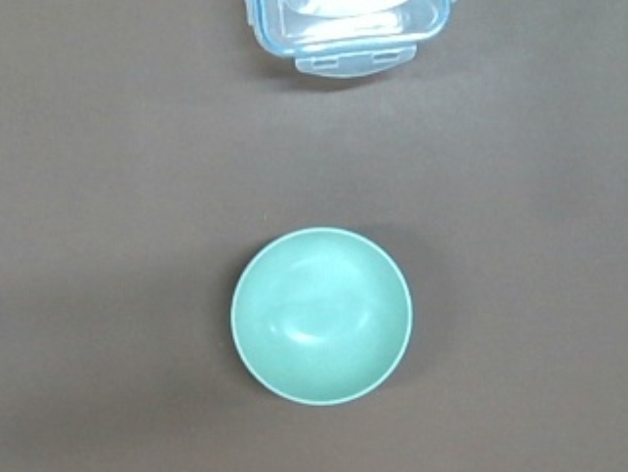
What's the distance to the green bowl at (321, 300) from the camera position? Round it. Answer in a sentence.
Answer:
The picture puts the green bowl at (321, 300) at a depth of 0.60 m.
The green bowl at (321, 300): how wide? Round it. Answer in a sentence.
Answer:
From the image, the width of the green bowl at (321, 300) is estimated at 0.14 m.
